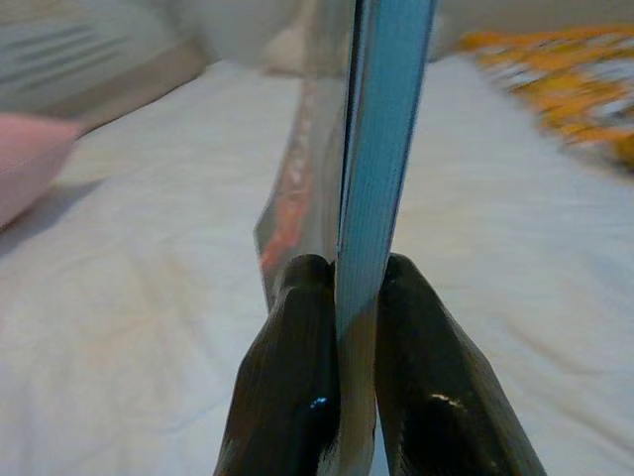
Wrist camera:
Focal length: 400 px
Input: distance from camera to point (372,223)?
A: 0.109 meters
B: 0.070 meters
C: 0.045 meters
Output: B: 0.070 meters
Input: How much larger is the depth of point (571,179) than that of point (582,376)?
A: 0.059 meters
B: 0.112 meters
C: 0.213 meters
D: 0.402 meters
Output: C: 0.213 meters
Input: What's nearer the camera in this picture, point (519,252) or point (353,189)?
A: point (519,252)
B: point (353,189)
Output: B: point (353,189)
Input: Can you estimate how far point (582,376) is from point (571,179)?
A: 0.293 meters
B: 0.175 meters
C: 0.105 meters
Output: A: 0.293 meters
